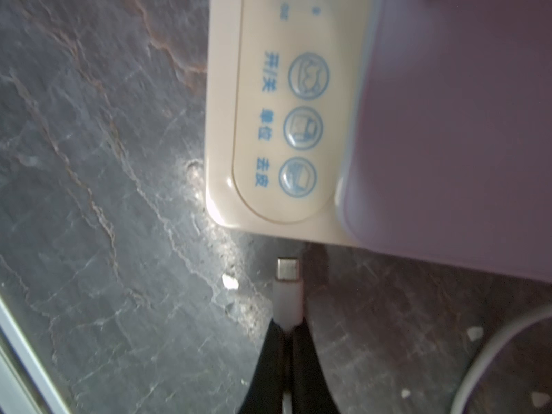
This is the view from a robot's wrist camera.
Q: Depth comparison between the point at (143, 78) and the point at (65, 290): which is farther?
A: the point at (65, 290)
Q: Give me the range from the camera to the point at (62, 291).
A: 12.0cm
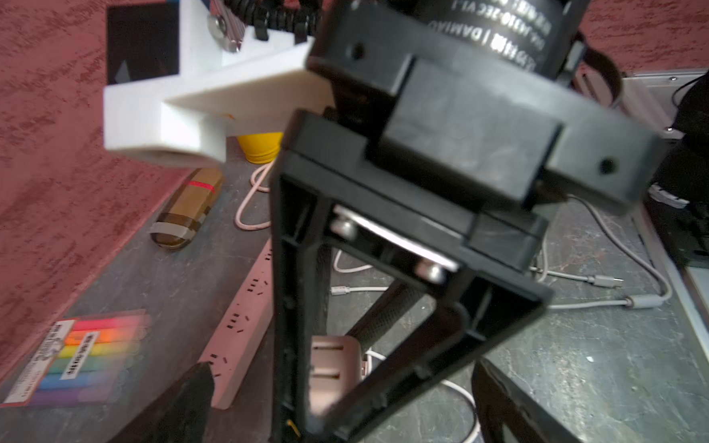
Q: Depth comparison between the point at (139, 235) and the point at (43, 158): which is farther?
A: the point at (139, 235)
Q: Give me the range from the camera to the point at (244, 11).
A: 9.7cm
